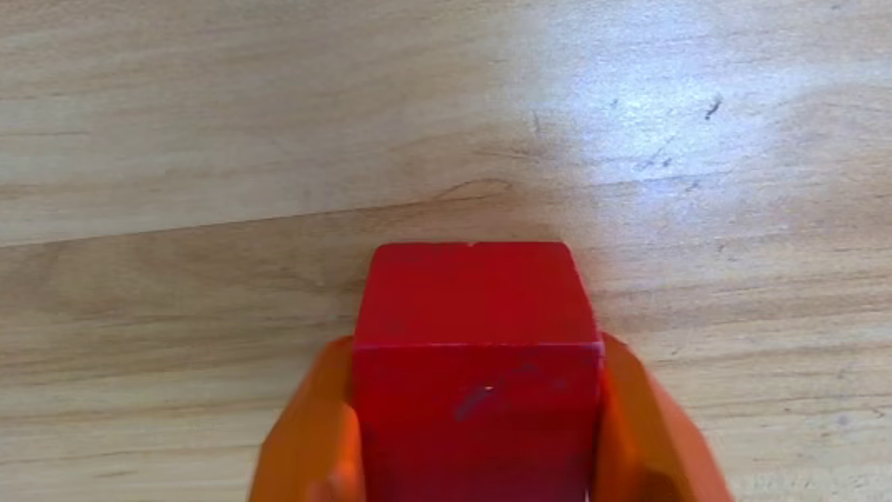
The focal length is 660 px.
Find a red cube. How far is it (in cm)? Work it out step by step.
Position in the image: (472, 374)
Opposite edges: (352, 382), (604, 382)
Size in the image = 604 - 352 = 252 px
Actual size ≈ 4.1 cm
Depth = focal length × actual size / size in the image = 660 × 4.1 / 252 = 10.7 cm
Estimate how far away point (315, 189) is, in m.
0.13
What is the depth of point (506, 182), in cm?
13.1
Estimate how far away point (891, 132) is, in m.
0.12
